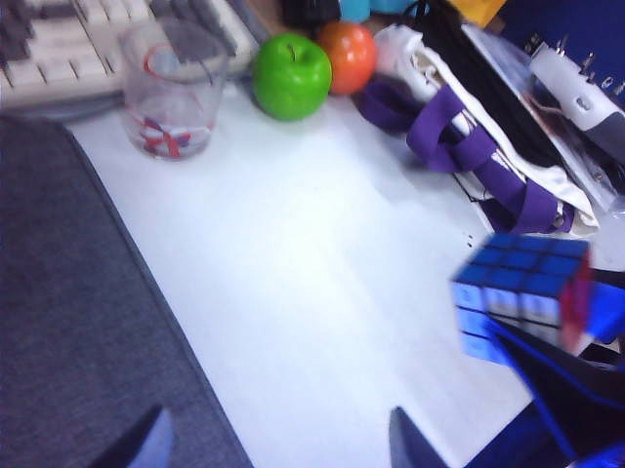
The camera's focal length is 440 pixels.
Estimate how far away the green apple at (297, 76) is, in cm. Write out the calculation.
True size ≈ 7.7 cm
Edges: (253, 76), (331, 76)
Size in the image = 331 - 253 = 78 px
Depth = focal length · true size / size in the image = 440 · 7.7 / 78 = 43.4 cm
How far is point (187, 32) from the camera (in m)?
0.370
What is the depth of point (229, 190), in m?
0.400
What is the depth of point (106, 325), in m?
0.286
